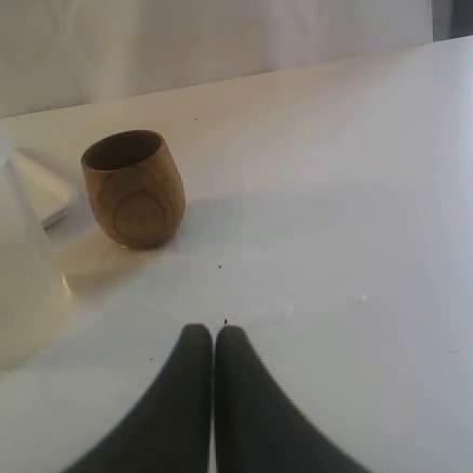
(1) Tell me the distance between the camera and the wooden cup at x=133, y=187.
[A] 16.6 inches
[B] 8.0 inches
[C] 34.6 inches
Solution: [A]
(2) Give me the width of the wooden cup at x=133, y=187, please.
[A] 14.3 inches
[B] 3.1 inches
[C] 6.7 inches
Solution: [B]
